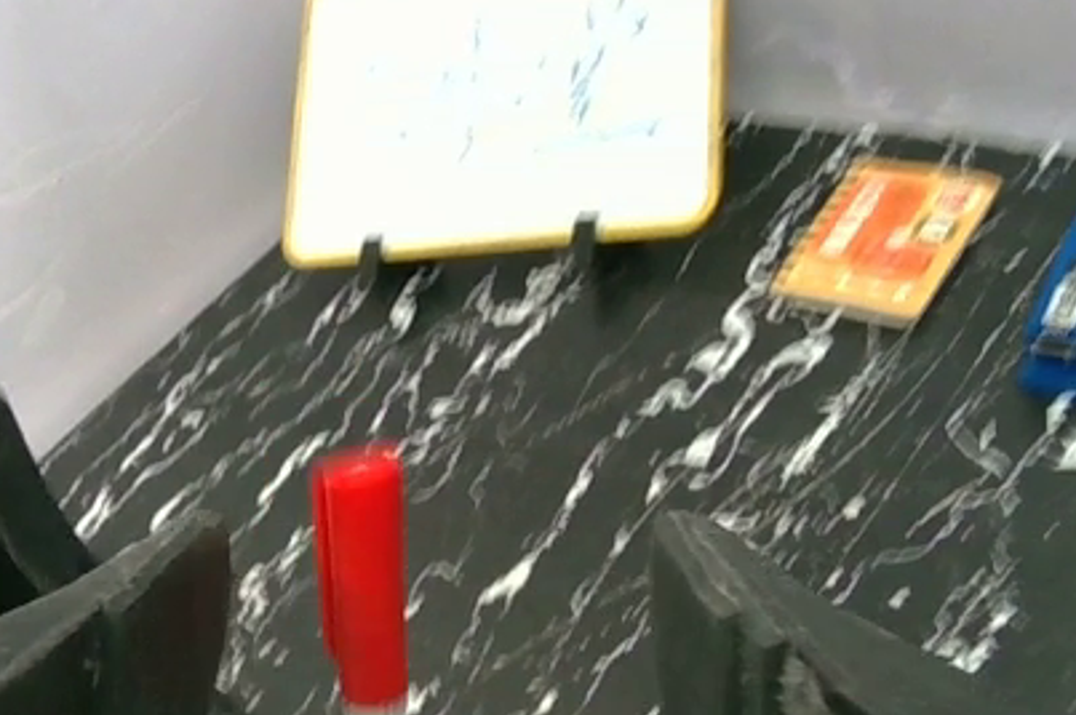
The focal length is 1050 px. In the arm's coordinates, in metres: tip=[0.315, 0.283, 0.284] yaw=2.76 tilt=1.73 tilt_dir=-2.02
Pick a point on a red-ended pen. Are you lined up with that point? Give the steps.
Red-ended pen: at (353, 484)
Going straight down, the gripper lands: below the image
Error right in the image ≈ -0.011 m
Error up in the image ≈ 0.009 m
Image right, in the arm's axes = (cos(yaw), sin(yaw)) = (cos(2.76), sin(2.76)) = (-0.928, 0.372)
Image up, in the arm's axes = (-sin(yaw), cos(yaw)) = (-0.372, -0.928)
Move = error right × image right + error up × image up = -0.011 × (-0.928, 0.372) + 0.009 × (-0.372, -0.928) = (0.007, -0.012) m
New position = tip + move = (0.315, 0.283) + (0.007, -0.012) = (0.322, 0.271) m
Distance to move = √(0.007² + (-0.012)²) = 0.014 m
Lined up (within 0.02 m)? 0.014 < 0.02, so yes
